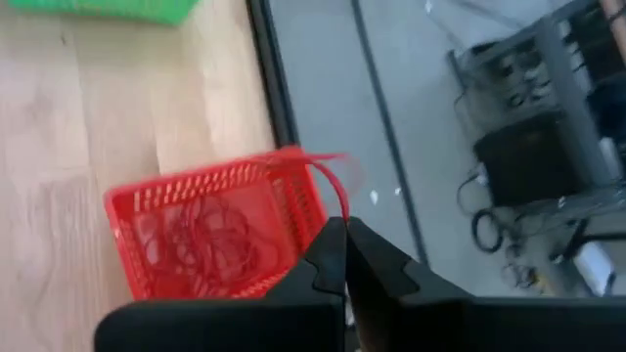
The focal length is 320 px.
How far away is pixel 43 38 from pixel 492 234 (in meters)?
2.22

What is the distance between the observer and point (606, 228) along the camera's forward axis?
213.3 centimetres

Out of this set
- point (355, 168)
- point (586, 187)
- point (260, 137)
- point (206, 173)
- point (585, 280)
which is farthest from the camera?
point (585, 280)

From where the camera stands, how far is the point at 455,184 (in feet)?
6.20

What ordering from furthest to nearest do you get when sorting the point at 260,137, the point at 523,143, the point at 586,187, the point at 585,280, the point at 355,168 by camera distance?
the point at 585,280 → the point at 523,143 → the point at 586,187 → the point at 355,168 → the point at 260,137

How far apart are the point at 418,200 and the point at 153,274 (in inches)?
62.58

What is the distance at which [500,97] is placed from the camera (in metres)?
2.50

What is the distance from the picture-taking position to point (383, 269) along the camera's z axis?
7.1cm

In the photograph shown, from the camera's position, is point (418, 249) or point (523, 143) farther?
point (523, 143)

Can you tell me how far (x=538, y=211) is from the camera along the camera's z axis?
199.2 centimetres

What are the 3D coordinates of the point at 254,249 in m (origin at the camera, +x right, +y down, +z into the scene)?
(-0.054, 0.066, 0.287)

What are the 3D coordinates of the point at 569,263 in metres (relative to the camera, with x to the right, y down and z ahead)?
(1.809, 0.612, 2.231)

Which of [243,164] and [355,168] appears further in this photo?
[355,168]

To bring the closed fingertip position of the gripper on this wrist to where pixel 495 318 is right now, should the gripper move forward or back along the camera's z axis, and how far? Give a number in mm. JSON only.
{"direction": "back", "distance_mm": 74}

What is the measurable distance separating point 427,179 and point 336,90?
0.71 metres

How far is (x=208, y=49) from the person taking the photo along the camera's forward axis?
315mm

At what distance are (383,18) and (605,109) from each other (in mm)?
1359

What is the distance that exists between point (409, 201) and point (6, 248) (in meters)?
1.60

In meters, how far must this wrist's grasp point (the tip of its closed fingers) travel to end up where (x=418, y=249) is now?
1.60

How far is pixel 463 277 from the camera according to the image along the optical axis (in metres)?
1.73

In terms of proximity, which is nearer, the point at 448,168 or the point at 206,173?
the point at 206,173

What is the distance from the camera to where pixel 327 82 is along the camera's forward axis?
5.054 ft

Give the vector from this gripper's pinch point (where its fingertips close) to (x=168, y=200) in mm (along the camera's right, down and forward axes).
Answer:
(-126, 0, 140)

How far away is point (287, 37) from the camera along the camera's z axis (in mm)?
1481

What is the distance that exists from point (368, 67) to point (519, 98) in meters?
1.43

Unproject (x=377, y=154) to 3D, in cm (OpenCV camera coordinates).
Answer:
(31.3, -11.7, 160.0)

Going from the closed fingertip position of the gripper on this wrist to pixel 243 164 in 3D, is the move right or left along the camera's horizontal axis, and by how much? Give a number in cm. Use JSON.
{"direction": "left", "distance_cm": 6.7}
